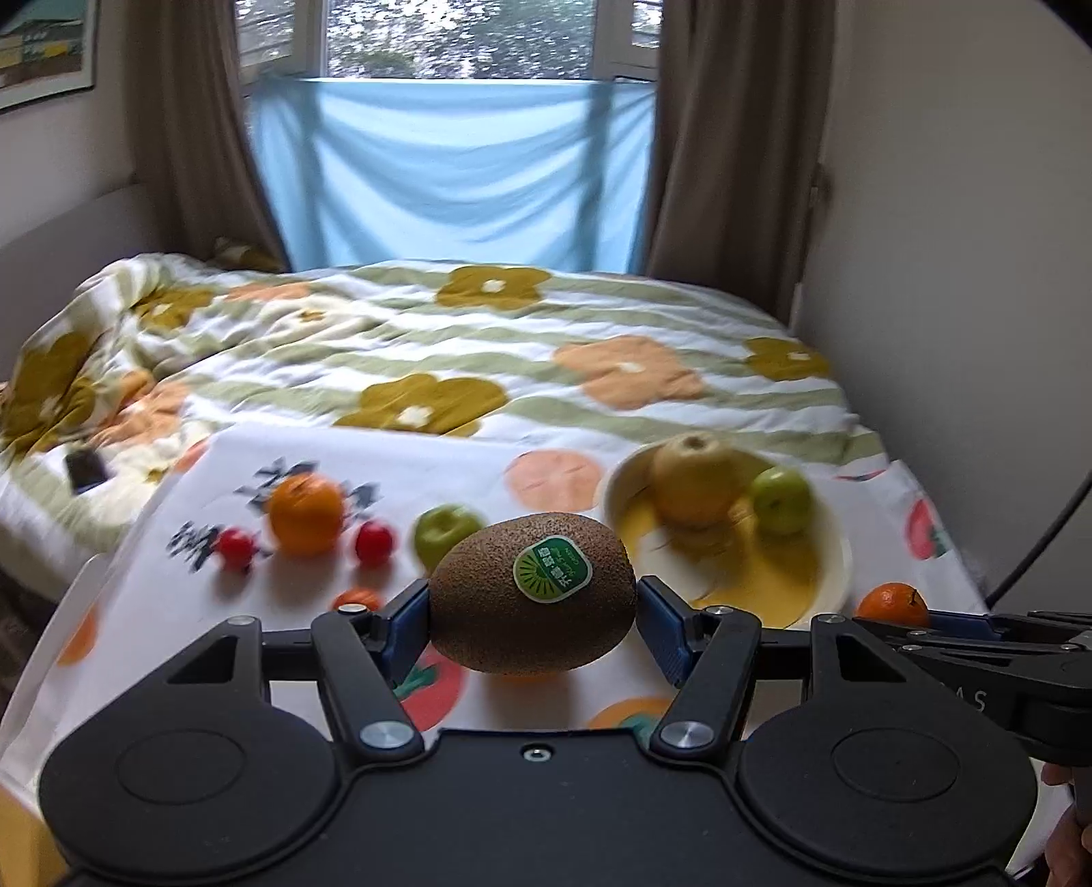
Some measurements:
Pushing the fruit-print cloth at (134, 611) to the kiwi at (495, 626) moves it, in depth from the camera, closer
Moving the fruit-print cloth at (134, 611) over to the kiwi at (495, 626) requires a horizontal shift in the frame to the right.
For the fruit-print cloth at (134, 611) to get to the bowl at (627, 478), it must be dragged across the image to the right.
